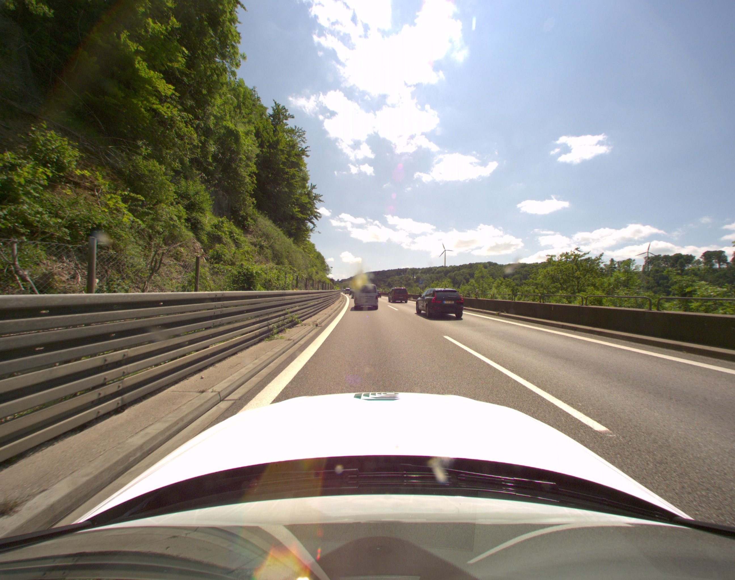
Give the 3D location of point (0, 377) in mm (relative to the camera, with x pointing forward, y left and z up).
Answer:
(2146, 2905, -690)

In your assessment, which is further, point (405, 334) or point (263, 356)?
point (405, 334)

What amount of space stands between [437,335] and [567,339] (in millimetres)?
3840

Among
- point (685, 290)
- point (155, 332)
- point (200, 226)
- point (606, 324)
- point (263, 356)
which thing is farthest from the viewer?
point (685, 290)

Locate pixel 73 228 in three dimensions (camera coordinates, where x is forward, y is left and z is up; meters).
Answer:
(7.77, 8.46, 1.68)

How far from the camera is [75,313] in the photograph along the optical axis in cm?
270

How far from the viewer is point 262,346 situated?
270 inches

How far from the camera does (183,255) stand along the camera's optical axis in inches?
461

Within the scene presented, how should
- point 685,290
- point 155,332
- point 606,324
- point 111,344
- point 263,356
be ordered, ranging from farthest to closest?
point 685,290, point 606,324, point 263,356, point 155,332, point 111,344

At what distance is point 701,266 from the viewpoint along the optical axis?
14413 millimetres

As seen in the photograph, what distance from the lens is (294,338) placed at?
820 cm

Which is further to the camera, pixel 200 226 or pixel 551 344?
pixel 200 226

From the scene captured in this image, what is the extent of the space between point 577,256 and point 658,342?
19.5m

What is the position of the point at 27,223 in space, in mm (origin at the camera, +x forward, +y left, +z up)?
(6667, 8356, 1548)

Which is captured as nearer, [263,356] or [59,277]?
[263,356]

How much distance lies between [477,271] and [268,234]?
22052mm

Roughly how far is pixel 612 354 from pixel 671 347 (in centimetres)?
185

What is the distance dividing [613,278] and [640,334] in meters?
12.3

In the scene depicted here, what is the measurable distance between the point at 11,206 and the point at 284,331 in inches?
273

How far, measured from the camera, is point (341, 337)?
351 inches

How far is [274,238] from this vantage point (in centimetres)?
2312

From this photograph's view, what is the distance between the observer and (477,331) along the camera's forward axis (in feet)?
32.5

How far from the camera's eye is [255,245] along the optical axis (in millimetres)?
20709
